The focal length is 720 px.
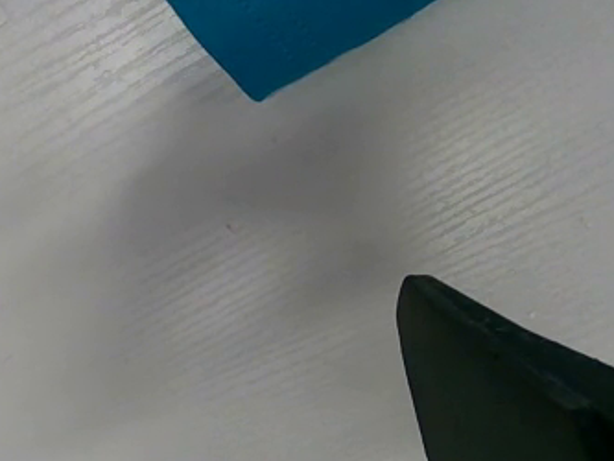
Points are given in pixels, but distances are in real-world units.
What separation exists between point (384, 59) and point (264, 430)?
118mm

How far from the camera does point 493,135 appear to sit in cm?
20.2

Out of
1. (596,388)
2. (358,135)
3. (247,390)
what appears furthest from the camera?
(247,390)

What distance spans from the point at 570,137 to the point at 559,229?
0.085 ft

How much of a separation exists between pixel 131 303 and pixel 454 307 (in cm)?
12.1

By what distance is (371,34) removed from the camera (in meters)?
0.186

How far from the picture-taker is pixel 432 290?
0.446 ft

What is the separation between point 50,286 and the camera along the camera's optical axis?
0.215 metres

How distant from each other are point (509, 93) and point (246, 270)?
8.8 cm

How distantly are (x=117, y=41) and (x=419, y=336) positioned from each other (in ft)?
0.383

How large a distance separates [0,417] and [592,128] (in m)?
0.199

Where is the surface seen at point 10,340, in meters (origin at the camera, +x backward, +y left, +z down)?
(-0.220, 0.094, 0.035)

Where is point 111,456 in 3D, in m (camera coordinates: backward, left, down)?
(-0.231, 0.064, 0.074)

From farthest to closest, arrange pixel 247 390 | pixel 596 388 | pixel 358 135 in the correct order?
1. pixel 247 390
2. pixel 358 135
3. pixel 596 388

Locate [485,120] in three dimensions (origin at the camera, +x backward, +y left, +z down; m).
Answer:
(-0.201, -0.048, -0.030)

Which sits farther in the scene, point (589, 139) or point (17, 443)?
point (17, 443)

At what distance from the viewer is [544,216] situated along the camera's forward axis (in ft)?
0.685

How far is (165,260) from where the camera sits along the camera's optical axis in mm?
212

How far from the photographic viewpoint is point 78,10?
19.2 cm

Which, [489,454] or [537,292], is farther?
[537,292]

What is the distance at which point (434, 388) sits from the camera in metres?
0.132

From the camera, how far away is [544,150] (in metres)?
0.204
